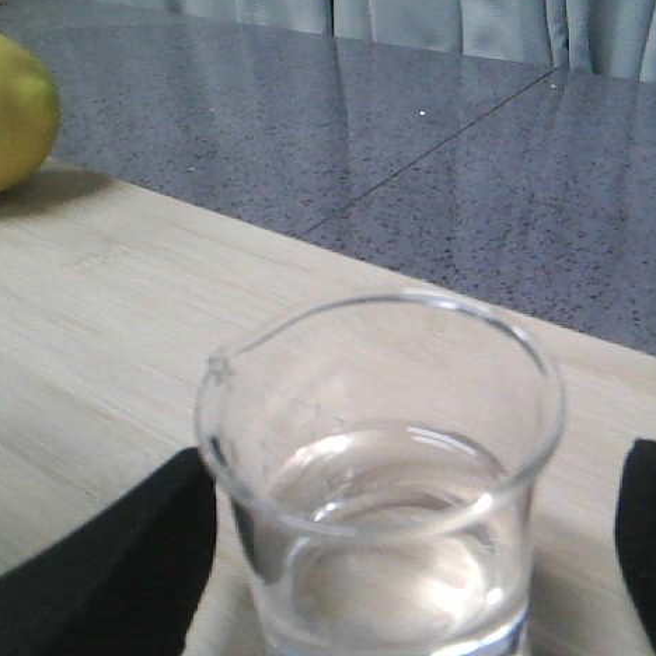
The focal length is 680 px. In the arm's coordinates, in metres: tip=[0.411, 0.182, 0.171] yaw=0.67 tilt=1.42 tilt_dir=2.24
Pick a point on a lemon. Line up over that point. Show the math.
Lemon: at (9, 110)
Spot straight below the gripper: (431, 490)
Gap right in the image ≈ -0.145 m
Gap up in the image ≈ 0.163 m
Image right, in the arm's axes = (cos(yaw), sin(yaw)) = (cos(0.67), sin(0.67)) = (0.784, 0.621)
Image up, in the arm's axes = (-sin(yaw), cos(yaw)) = (-0.621, 0.784)
Move = gap right × image right + gap up × image up = -0.145 × (0.784, 0.621) + 0.163 × (-0.621, 0.784) = (-0.215, 0.038) m
Target = tip + move = (0.411, 0.182) + (-0.215, 0.038) = (0.196, 0.220) m
Length of the move = √((-0.215)² + 0.038²) = 0.218 m
Lined up to begin with (within 0.02 m)? 0.218 ≥ 0.02, so no
